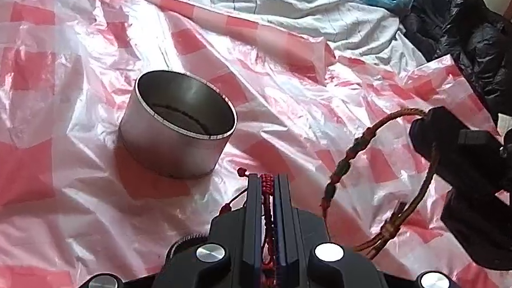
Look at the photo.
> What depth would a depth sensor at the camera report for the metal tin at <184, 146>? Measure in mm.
About 266 millimetres from the camera.
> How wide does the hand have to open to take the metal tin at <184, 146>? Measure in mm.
Close to 89 millimetres.
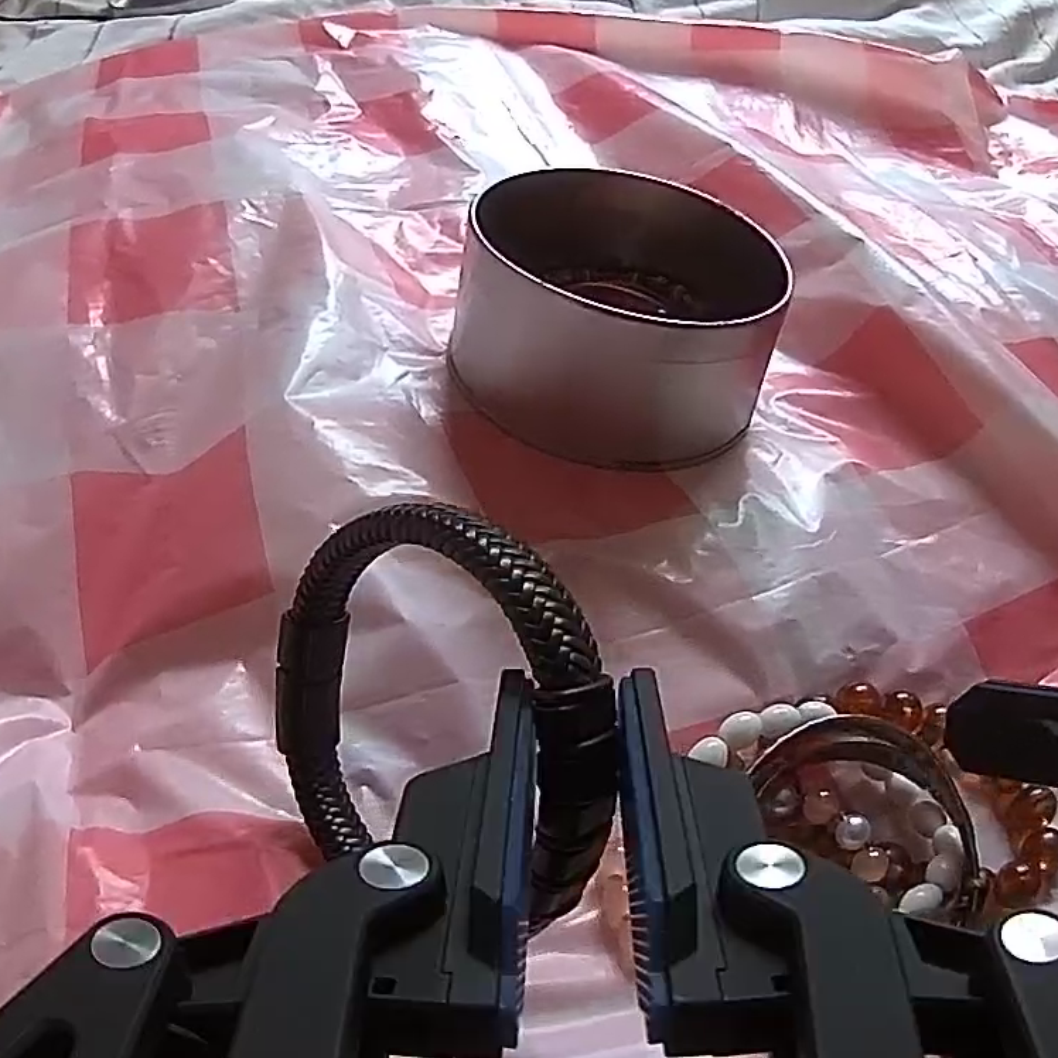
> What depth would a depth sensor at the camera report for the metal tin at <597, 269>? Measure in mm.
About 292 millimetres from the camera.
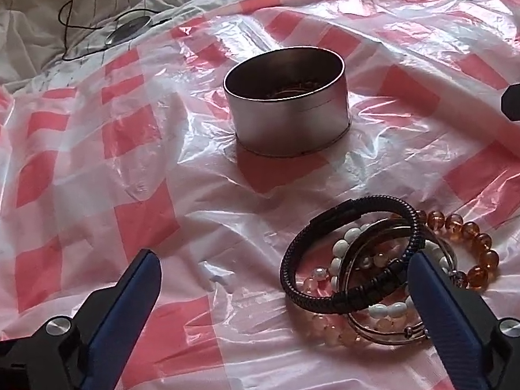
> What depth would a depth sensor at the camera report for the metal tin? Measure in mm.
About 251 millimetres from the camera.
